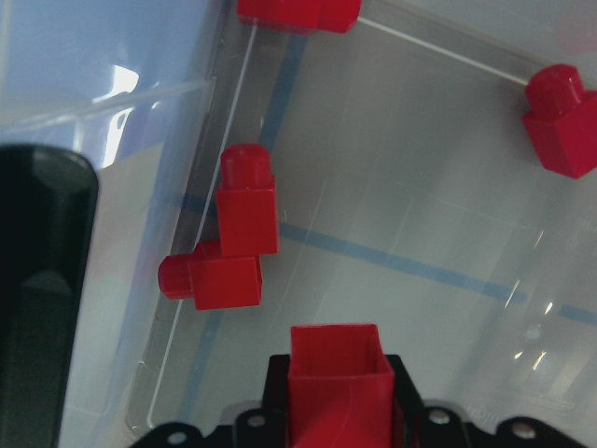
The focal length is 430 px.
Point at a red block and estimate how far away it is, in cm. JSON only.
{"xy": [361, 419], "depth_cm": 13.0}
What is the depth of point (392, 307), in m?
0.30
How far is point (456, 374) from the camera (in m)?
0.32
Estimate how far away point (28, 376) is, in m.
0.10
